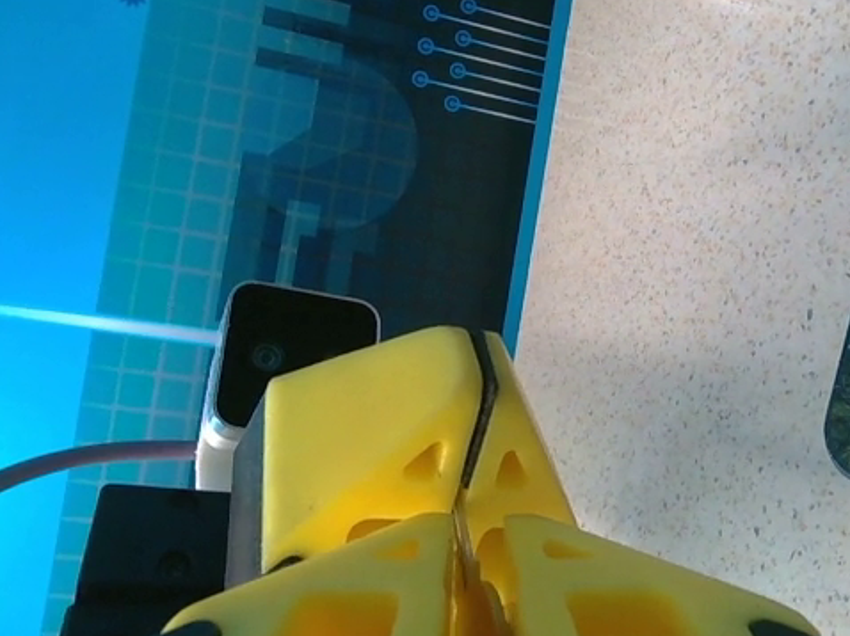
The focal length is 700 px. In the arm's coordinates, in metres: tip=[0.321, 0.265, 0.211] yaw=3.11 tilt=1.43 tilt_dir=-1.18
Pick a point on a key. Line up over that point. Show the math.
Key: at (466, 469)
Where the gripper would land: (480, 548)
Gap right in the picture: about 0.001 m
Gap up in the picture: about 0.011 m
Picture right, in the arm's axes = (cos(yaw), sin(yaw)) = (cos(3.11), sin(3.11)) = (-1.000, 0.032)
Picture up, in the arm's axes = (-sin(yaw), cos(yaw)) = (-0.032, -1.000)
Move = gap right * picture right + gap up * picture up = 0.001 * (-1.000, 0.032) + 0.011 * (-0.032, -1.000) = (-0.001, -0.011) m
Target = tip + move = (0.321, 0.265) + (-0.001, -0.011) = (0.320, 0.254) m
Length of the move = sqrt((-0.001)^2 + (-0.011)^2) = 0.011 m
Lined up to begin with (within 0.02 m)? 0.011 < 0.02, so yes
